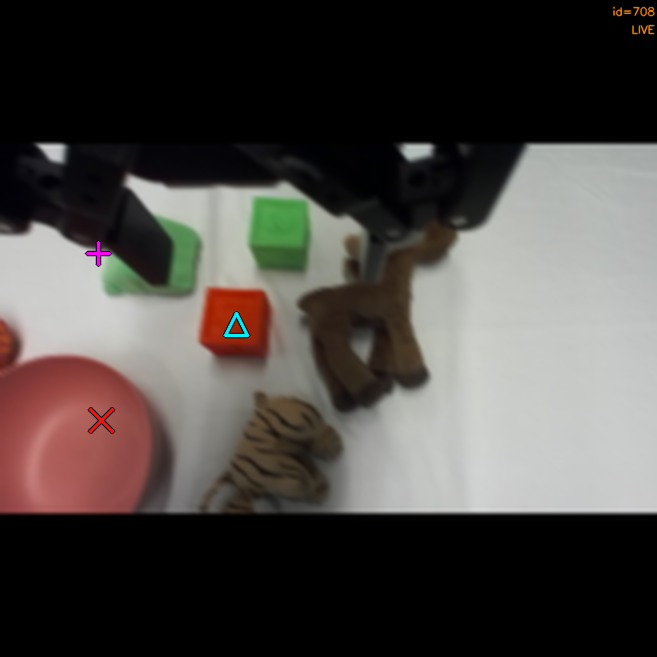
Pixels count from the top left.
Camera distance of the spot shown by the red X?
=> Roughly 0.352 m.
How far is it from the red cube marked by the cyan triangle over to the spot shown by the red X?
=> Roughly 0.169 m.
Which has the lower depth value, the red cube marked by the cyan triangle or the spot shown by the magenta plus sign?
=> The red cube marked by the cyan triangle.
